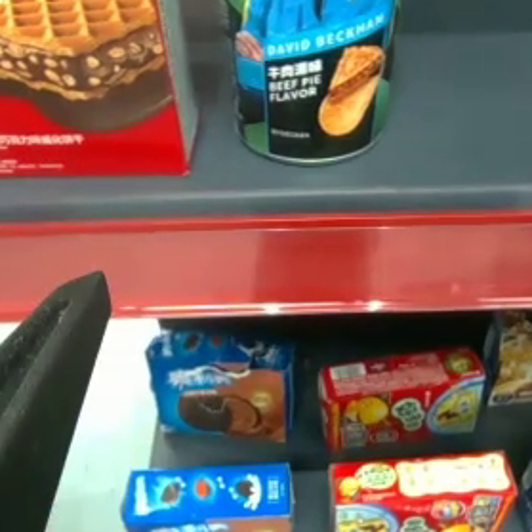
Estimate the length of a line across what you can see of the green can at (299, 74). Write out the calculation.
True size ≈ 6.1 cm
Opposite edges: (235, 74), (391, 74)
Size in the image = 391 - 235 = 156 px
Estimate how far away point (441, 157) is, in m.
0.261
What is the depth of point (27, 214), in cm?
25.2
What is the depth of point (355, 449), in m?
0.602
